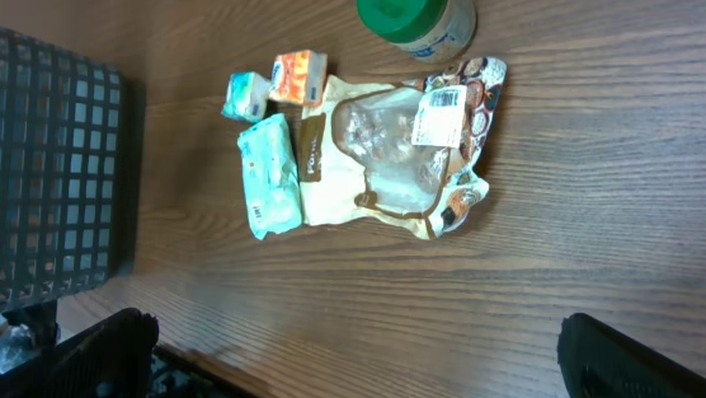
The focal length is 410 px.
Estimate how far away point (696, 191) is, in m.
0.256
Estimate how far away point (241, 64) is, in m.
0.530
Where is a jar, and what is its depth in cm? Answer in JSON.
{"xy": [414, 5], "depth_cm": 28.5}
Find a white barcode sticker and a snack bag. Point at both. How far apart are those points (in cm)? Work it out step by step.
White barcode sticker: pixel (439, 115), depth ≈ 32.6 cm
Snack bag: pixel (391, 136), depth ≈ 35.9 cm
Gap in the image plane ≈ 3.8 cm
Depth gap = 35.9 − 32.6 = 3.3 cm
Total distance = √(gap in the image plane² + depth gap²) = √(3.8² + 3.3²) = 5.0 cm
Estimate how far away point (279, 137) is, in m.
0.446
